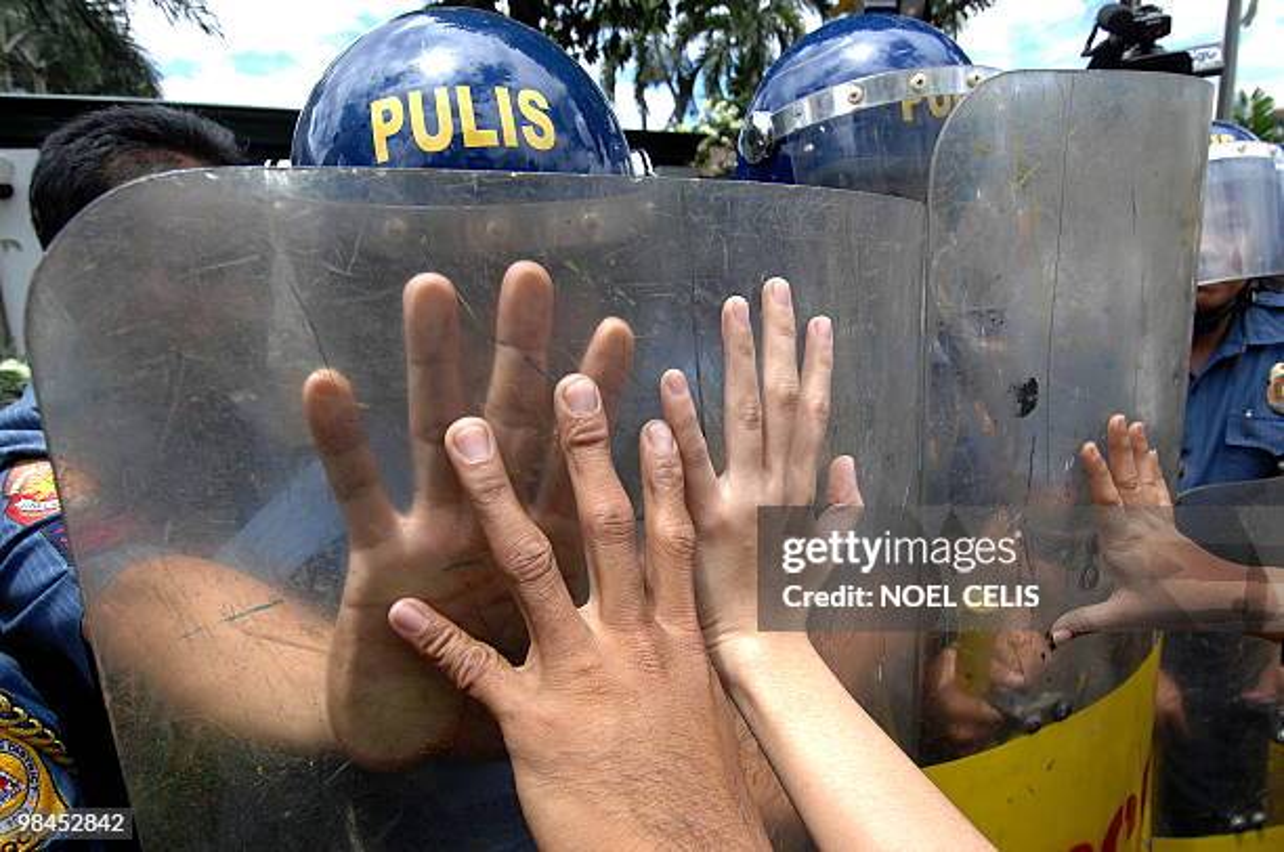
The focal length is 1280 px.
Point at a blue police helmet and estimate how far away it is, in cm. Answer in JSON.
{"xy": [857, 105], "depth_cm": 117.5}
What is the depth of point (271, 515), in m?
0.626
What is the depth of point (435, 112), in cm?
86.7
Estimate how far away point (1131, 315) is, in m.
0.885
